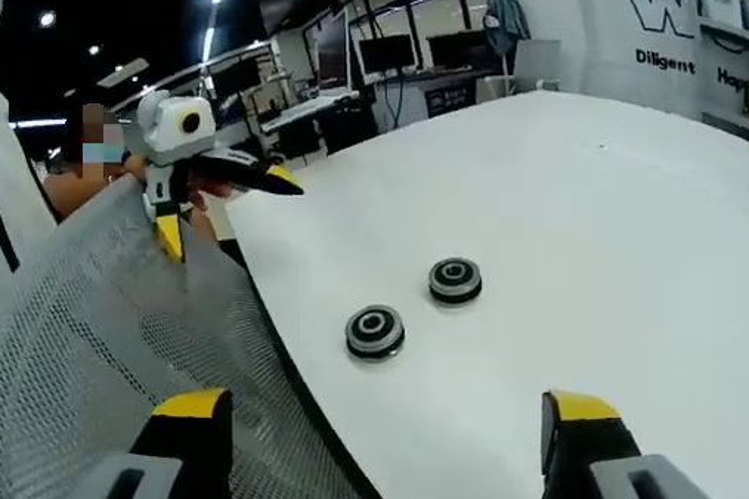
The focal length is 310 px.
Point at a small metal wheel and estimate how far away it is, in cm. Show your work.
Position in the image: (374, 332)
Edge pixels: (346, 333), (404, 333)
Span in pixels = 404 - 346 = 58 px
Actual span ≈ 4.1 cm
Depth = focal length · actual span / span in pixels = 310 · 4.1 / 58 = 21.9 cm
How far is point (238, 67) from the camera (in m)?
2.936
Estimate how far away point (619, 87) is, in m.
0.817
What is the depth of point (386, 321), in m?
0.221
